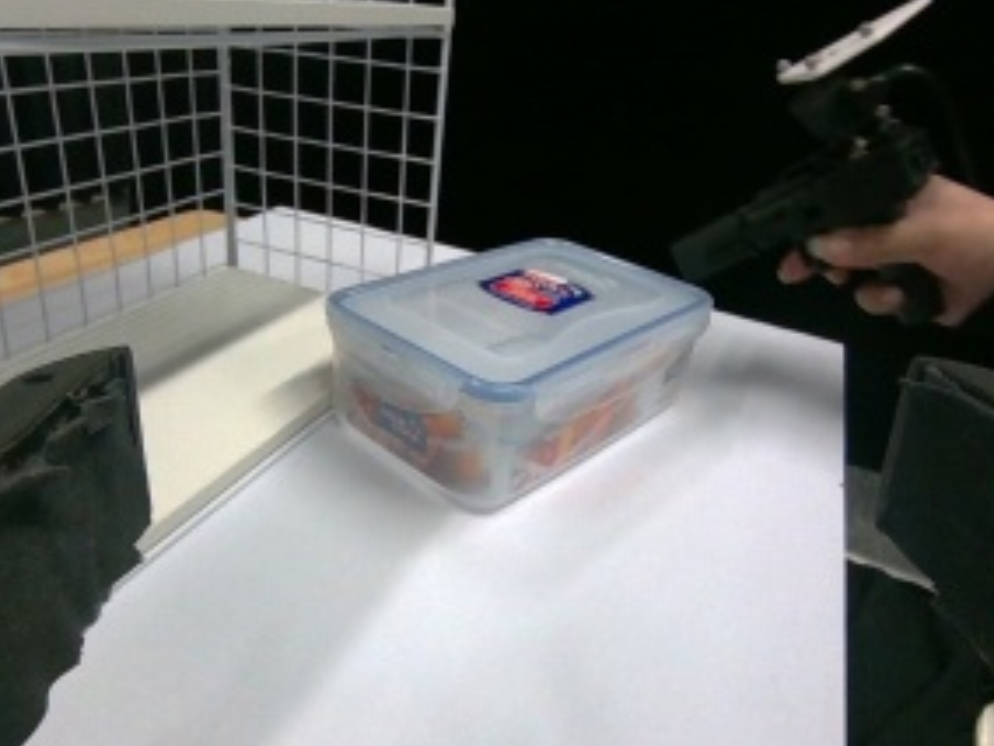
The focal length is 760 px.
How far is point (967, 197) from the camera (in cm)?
39.4
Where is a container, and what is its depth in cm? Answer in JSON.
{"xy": [516, 362], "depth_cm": 32.6}
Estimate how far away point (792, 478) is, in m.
0.39
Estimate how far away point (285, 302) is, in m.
0.49
